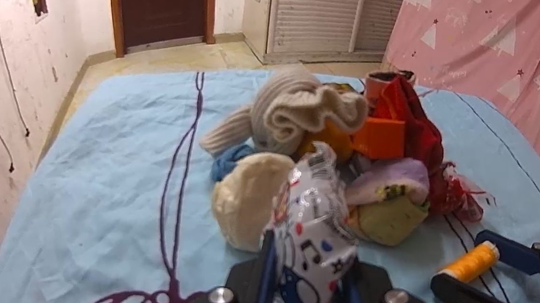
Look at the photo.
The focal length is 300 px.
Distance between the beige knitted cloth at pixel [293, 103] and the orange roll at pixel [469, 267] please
Just about 15.0 cm.
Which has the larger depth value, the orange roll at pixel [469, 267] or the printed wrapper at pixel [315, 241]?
Looks like the orange roll.
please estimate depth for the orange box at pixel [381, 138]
It's about 18.2 cm away.
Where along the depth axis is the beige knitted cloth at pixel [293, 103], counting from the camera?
Somewhere near 17.0 cm.
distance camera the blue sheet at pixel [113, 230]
I'd say 15.7 cm.
